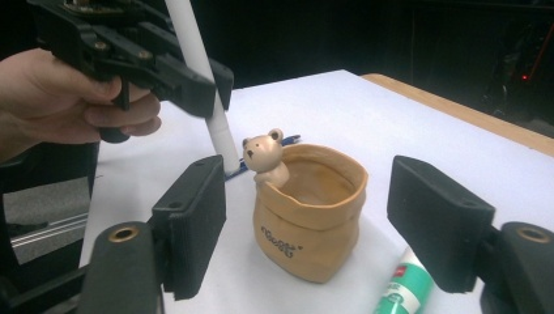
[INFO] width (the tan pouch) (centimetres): 7.4
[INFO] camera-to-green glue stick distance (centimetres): 17.3
